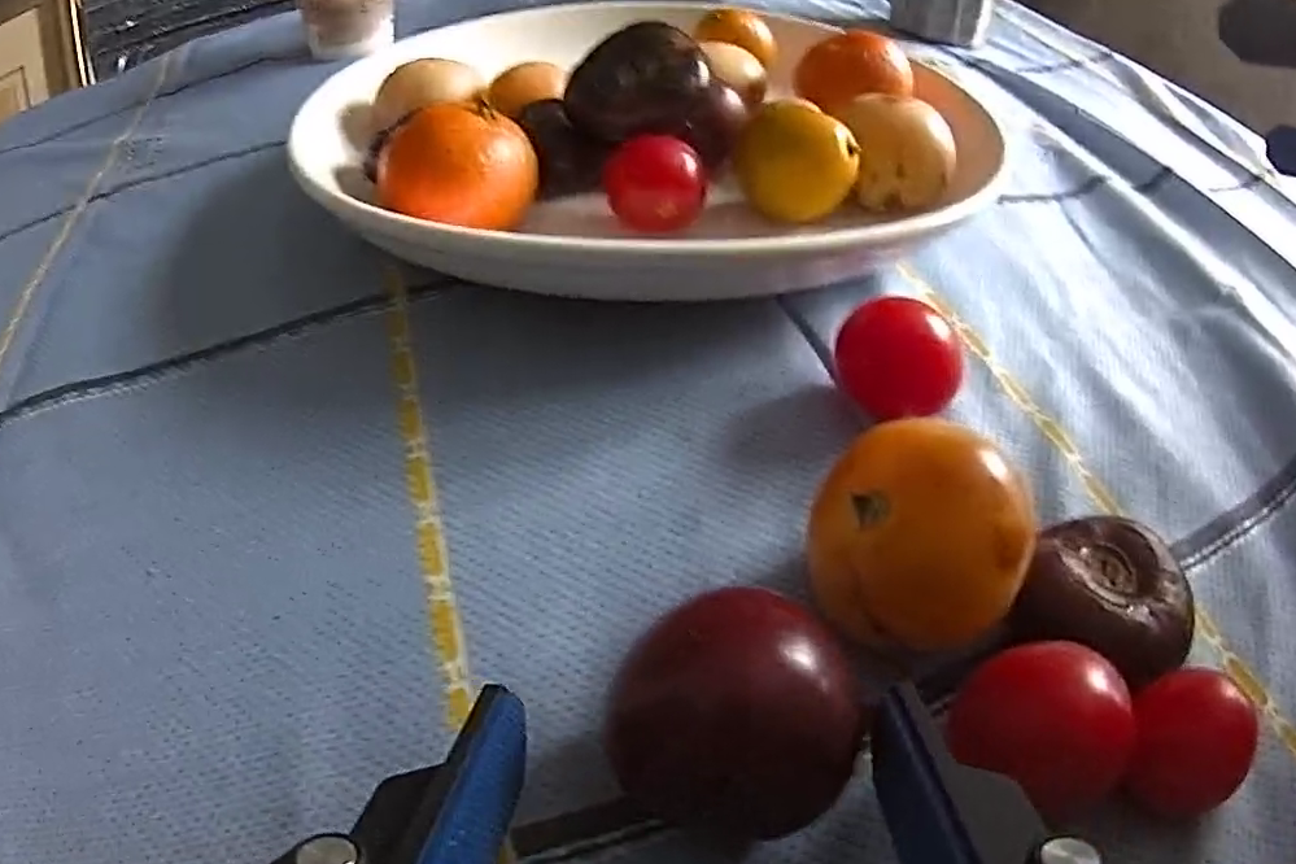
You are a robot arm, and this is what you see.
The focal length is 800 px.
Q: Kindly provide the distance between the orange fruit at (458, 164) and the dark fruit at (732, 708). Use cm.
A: 16.7 cm
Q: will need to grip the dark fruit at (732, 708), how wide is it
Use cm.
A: 3.6 cm
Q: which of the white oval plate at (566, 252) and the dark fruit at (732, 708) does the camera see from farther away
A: the white oval plate
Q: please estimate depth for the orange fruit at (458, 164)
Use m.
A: 0.196 m
